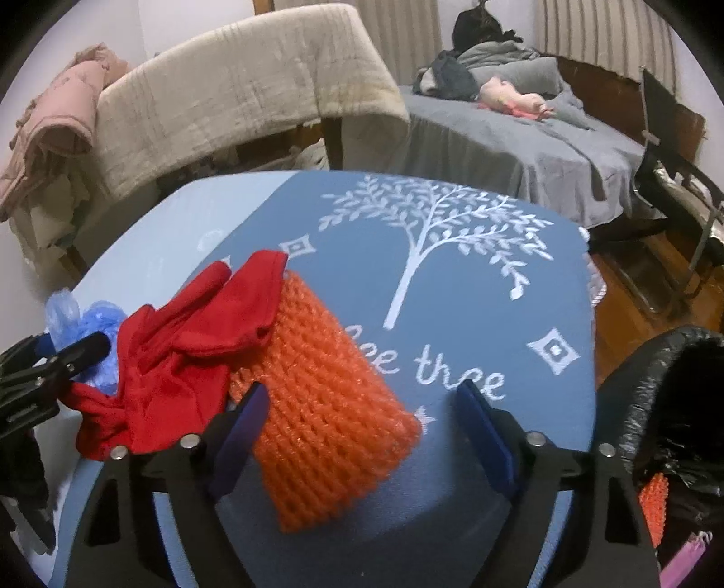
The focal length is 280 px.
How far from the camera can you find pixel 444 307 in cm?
15.5

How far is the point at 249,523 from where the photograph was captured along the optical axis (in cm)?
8.8

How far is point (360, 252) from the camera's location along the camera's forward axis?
0.639 ft

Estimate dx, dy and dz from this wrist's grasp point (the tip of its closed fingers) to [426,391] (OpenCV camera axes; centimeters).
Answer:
(2.9, 0.2, -0.5)

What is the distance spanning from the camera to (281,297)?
149 millimetres

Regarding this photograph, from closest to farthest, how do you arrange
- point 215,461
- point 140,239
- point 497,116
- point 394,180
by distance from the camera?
point 215,461, point 394,180, point 140,239, point 497,116

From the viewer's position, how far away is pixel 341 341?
0.115m

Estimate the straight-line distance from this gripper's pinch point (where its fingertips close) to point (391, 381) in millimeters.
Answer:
13

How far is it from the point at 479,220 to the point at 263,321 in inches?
7.25

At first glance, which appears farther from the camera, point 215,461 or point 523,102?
point 523,102

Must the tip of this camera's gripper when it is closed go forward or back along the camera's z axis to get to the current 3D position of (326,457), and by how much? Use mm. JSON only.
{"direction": "back", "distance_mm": 43}

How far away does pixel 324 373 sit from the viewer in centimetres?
10.7

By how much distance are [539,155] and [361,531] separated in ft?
2.528

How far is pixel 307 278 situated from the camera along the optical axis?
0.599ft

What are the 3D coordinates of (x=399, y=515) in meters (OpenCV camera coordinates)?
(0.015, 0.083, 0.088)

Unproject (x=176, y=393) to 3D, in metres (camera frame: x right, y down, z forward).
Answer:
(-0.090, 0.041, 0.108)

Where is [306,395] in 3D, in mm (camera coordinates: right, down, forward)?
(-22, 35, 106)

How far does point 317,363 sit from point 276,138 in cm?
237.3

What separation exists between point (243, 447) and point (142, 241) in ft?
1.115

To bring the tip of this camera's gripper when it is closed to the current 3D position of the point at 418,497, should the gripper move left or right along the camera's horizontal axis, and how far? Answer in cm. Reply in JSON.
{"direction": "right", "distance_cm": 2.2}

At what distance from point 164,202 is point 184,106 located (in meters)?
0.212

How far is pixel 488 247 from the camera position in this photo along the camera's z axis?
0.186 metres

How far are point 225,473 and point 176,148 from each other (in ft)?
1.975

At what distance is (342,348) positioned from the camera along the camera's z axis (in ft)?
0.367

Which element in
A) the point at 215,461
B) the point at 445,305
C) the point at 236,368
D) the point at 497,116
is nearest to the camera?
the point at 215,461

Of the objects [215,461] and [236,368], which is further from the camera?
[236,368]

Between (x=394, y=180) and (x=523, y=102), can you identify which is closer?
(x=394, y=180)
